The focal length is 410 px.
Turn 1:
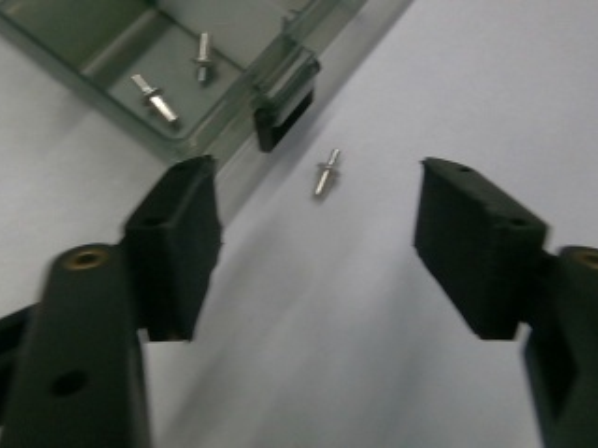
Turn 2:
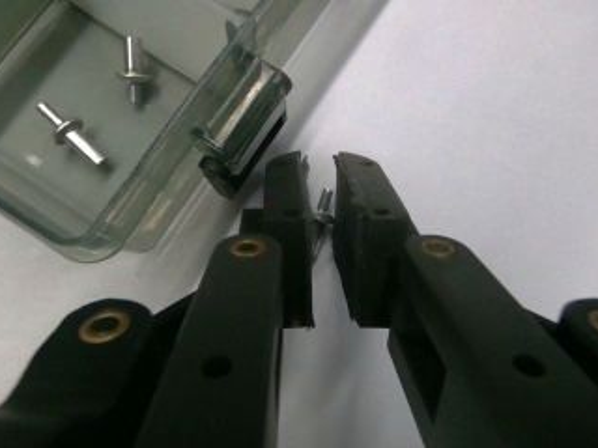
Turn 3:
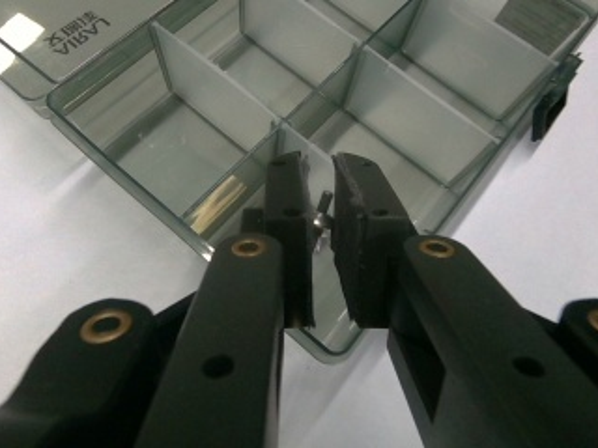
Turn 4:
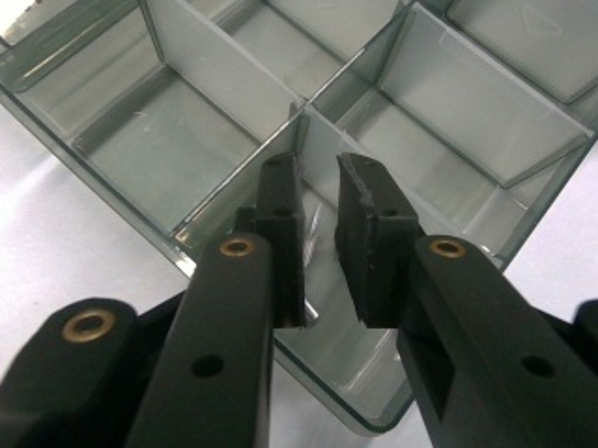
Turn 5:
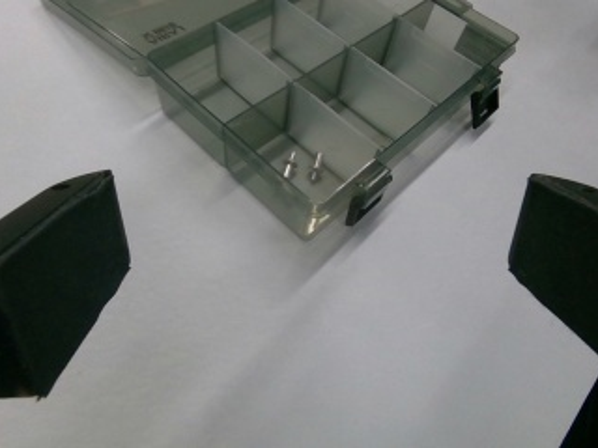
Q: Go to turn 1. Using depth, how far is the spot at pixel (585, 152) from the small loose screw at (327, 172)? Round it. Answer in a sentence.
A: The estimated distance from the small loose screw at (327, 172) to the spot at pixel (585, 152) is 0.10 m.
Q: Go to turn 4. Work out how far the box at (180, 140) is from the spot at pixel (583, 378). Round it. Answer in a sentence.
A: A straight line from the box at (180, 140) to the spot at pixel (583, 378) would be 0.13 m long.
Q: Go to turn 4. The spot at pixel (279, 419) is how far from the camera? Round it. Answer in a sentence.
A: The distance from the camera to the spot at pixel (279, 419) is 0.12 m.
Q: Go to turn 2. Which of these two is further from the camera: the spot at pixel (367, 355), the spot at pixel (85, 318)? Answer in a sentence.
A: Between the spot at pixel (367, 355) and the spot at pixel (85, 318), the more distant from the lens is the spot at pixel (367, 355).
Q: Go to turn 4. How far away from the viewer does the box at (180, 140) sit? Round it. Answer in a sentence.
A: The camera is separated from the box at (180, 140) by 0.14 m.
